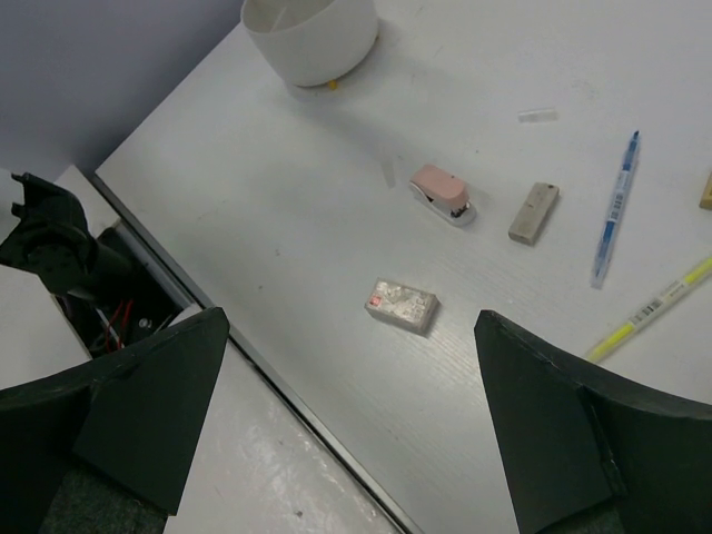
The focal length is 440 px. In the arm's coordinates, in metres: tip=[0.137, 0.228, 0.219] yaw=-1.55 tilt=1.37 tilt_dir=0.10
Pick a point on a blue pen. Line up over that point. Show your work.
Blue pen: at (624, 183)
Going straight down, the gripper lands at: (466, 413)
Gap right in the image ≈ 0.144 m
Gap up in the image ≈ 0.165 m
Image right, in the arm's axes = (cos(yaw), sin(yaw)) = (cos(-1.55), sin(-1.55)) = (0.021, -1.000)
Image up, in the arm's axes = (-sin(yaw), cos(yaw)) = (1.000, 0.021)
Move = gap right * image right + gap up * image up = 0.144 * (0.021, -1.000) + 0.165 * (1.000, 0.021) = (0.168, -0.141) m
New position = tip + move = (0.137, 0.228) + (0.168, -0.141) = (0.305, 0.087) m
Distance to move = sqrt(0.168^2 + (-0.141)^2) = 0.219 m
Lined up before the move (within 0.02 m)? 0.219 >= 0.02, so no
